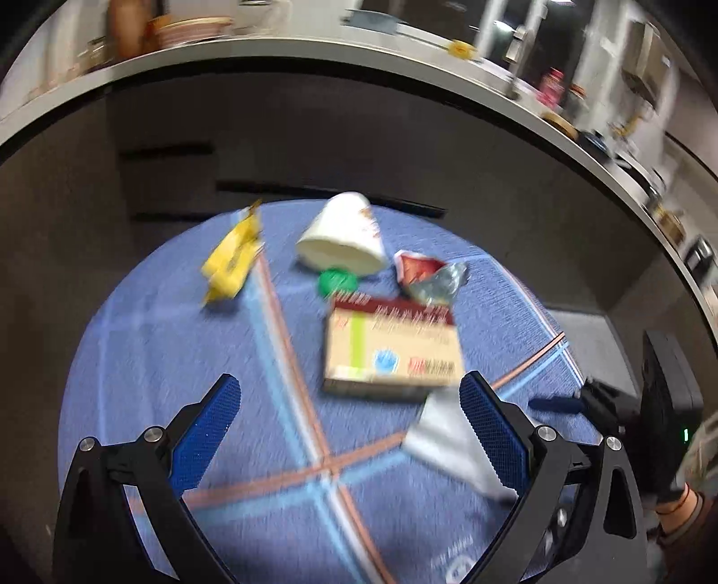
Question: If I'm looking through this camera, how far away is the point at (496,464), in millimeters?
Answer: 73 millimeters.

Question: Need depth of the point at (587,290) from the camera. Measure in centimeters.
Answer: 114.7 centimeters.

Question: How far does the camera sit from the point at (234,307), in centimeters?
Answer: 23.4 centimeters.

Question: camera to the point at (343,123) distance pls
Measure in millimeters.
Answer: 578 millimeters.

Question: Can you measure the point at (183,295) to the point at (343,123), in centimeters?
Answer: 57.3 centimeters.

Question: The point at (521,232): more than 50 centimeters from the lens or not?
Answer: Yes.

